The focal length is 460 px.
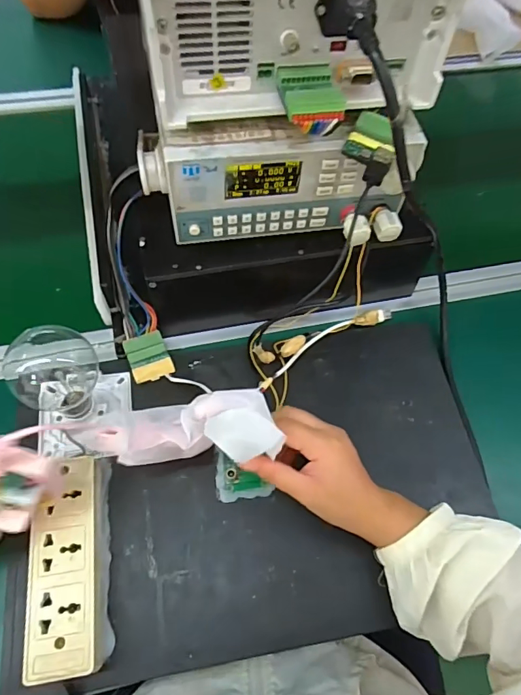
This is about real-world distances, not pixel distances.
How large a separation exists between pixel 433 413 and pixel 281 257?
0.224 metres

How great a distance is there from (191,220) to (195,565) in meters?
0.304

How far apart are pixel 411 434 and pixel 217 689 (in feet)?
1.073

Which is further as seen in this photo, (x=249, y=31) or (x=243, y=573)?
(x=243, y=573)

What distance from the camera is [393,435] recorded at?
0.456 m

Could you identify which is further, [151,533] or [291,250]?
[291,250]

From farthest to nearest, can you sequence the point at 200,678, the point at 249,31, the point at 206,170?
the point at 200,678 > the point at 206,170 > the point at 249,31

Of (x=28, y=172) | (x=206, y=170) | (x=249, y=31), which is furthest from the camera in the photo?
(x=28, y=172)

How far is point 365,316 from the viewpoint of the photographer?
1.702ft

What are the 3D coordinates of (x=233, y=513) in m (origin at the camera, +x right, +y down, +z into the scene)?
(-0.025, 0.155, 0.414)

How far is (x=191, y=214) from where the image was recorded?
40.2cm

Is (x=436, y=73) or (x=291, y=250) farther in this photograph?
(x=291, y=250)

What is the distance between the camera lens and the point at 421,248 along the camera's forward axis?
1.721 ft

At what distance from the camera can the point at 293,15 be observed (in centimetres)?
32.1

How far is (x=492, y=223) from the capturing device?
0.988 m

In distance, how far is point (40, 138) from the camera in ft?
3.163

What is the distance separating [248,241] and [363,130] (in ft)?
0.461

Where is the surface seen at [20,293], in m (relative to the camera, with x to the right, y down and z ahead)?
(-0.485, -0.106, 0.942)

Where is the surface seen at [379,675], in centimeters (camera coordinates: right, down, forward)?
(11.8, 32.6, 42.7)

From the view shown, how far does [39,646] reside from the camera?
33.2 centimetres

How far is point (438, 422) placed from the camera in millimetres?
461

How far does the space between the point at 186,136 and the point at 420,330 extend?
323 millimetres

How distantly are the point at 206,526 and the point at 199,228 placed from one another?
10.62 inches
